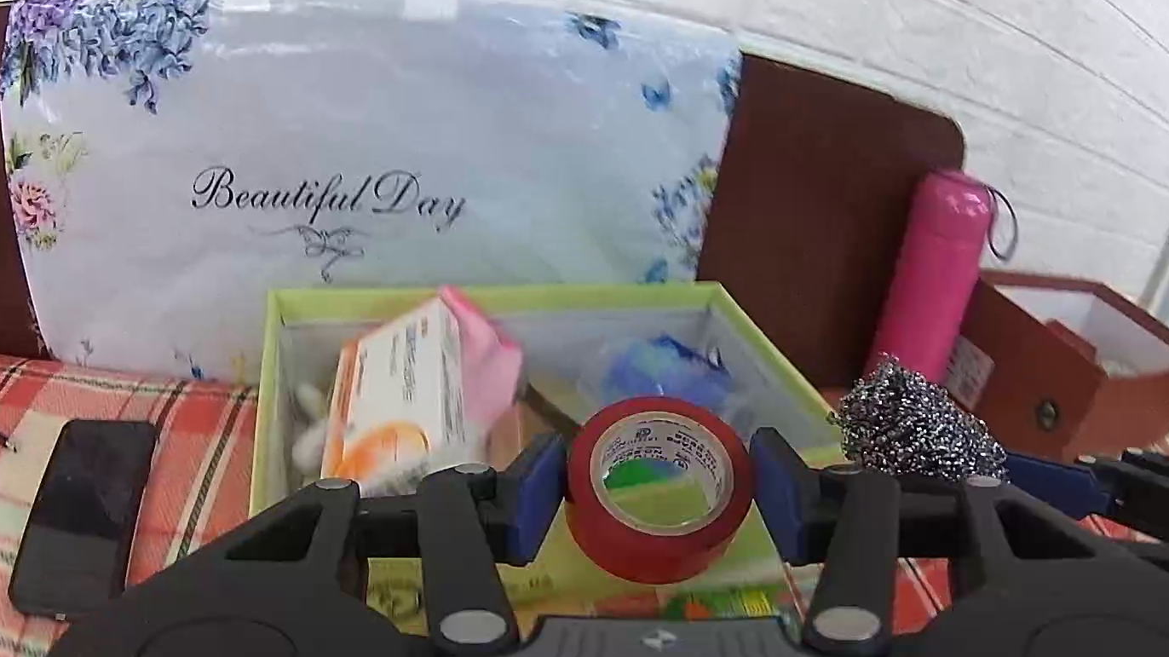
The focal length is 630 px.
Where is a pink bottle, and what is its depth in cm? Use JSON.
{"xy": [953, 209], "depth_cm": 41.3}
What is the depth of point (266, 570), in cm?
6.3
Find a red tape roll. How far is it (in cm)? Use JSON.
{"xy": [650, 428], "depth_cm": 14.4}
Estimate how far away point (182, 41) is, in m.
0.26
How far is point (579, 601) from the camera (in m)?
0.26
